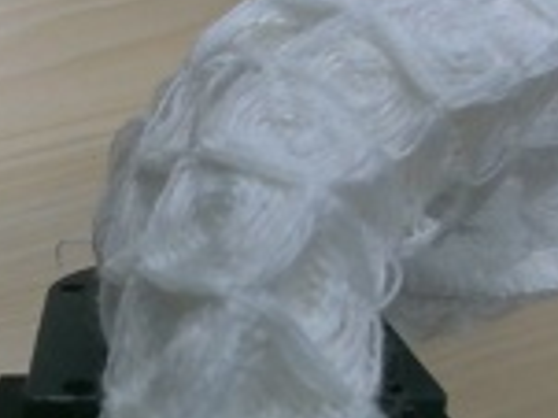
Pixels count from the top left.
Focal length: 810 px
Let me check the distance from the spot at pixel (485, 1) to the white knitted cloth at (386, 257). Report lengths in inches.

I'd say 1.2 in.

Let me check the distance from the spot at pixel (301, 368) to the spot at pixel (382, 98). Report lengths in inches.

I'd say 1.1 in.

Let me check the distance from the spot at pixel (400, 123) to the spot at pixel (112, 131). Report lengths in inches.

I'd say 5.3 in.

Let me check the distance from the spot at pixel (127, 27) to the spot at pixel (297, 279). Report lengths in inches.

I'd say 6.7 in.

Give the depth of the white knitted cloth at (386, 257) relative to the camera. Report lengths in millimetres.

Its depth is about 82 mm.

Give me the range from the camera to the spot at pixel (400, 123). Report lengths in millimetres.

That's 82 mm.

